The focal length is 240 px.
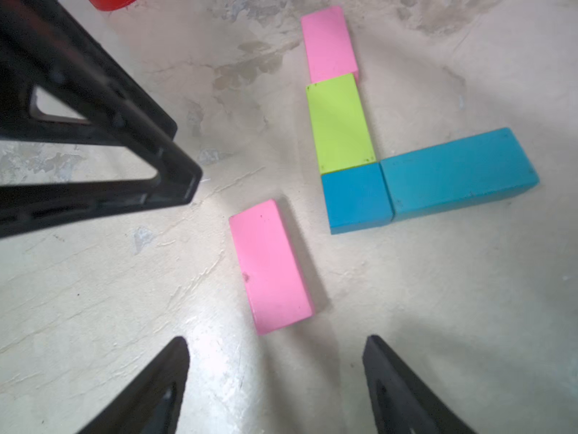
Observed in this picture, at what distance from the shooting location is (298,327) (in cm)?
12.5

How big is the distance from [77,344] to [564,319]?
0.827ft

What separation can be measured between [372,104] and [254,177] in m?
0.09

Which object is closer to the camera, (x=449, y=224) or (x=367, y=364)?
(x=367, y=364)

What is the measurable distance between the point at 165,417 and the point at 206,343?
2.05 inches

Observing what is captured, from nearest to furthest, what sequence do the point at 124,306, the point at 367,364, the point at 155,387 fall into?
the point at 155,387 < the point at 367,364 < the point at 124,306

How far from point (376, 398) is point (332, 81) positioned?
151 millimetres

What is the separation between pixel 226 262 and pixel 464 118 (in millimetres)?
158

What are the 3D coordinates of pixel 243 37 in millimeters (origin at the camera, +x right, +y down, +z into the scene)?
(-40, -142, 204)

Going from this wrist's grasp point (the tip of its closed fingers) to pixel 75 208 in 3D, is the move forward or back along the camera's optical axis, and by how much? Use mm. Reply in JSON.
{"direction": "back", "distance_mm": 18}

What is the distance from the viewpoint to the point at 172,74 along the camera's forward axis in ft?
0.68

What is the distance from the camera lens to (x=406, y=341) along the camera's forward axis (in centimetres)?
11.5

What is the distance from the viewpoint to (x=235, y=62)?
0.20m

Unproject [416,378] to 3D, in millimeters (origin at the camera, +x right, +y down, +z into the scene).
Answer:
(37, 44, 74)

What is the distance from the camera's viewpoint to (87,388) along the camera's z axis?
0.14 m

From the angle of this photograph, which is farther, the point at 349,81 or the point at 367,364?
the point at 349,81

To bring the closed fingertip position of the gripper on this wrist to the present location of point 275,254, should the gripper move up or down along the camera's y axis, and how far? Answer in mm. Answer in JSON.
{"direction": "up", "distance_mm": 32}

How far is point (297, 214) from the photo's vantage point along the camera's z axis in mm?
145

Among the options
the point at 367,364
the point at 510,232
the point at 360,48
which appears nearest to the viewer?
the point at 367,364

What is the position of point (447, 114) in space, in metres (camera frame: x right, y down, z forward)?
(0.092, -0.055, 0.147)

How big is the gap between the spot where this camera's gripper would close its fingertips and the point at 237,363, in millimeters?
42

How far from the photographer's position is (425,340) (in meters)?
0.11

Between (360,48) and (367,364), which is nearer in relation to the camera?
(367,364)

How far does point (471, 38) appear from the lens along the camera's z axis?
160 mm

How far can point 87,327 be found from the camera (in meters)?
0.15

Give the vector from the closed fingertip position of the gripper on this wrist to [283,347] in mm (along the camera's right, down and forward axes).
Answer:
(2, 11, 28)

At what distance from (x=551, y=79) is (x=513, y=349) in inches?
5.39
